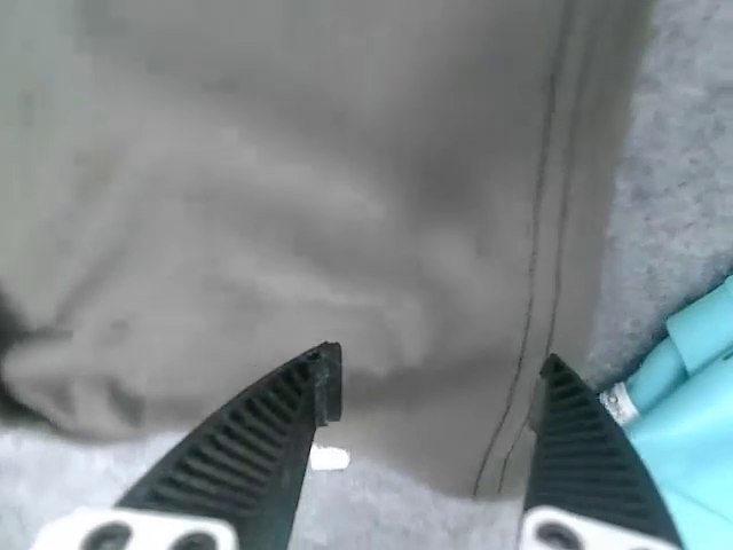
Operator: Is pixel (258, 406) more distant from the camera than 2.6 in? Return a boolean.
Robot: true
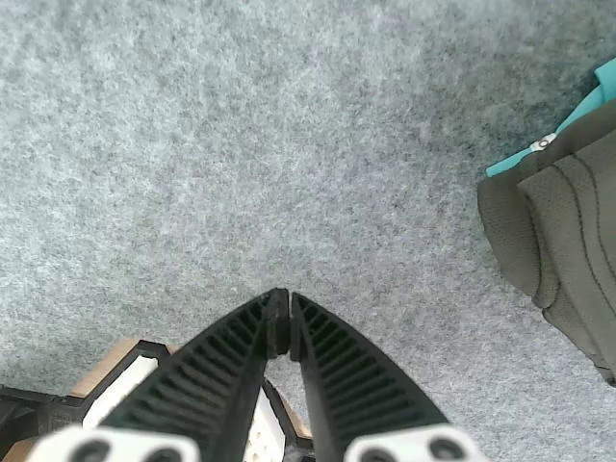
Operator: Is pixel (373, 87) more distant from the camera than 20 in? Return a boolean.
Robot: false
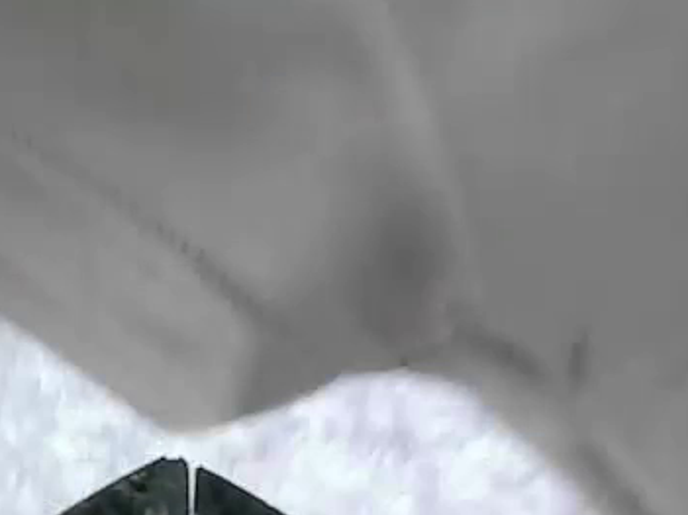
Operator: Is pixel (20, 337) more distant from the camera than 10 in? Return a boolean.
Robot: false
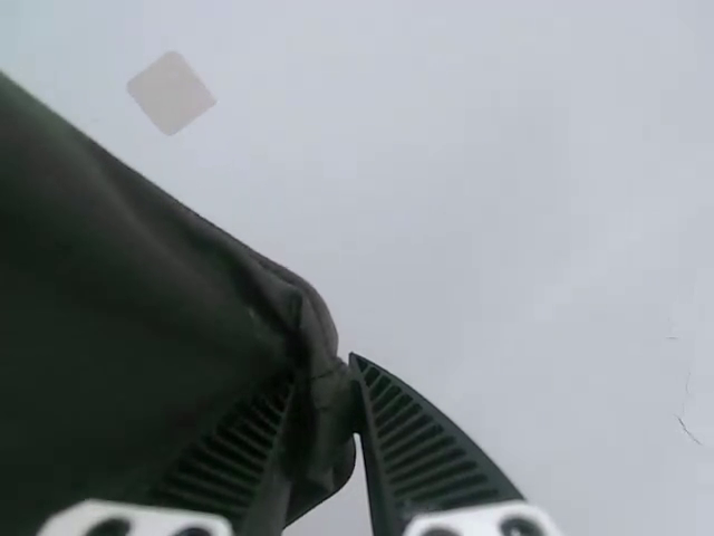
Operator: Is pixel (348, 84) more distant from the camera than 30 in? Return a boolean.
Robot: false
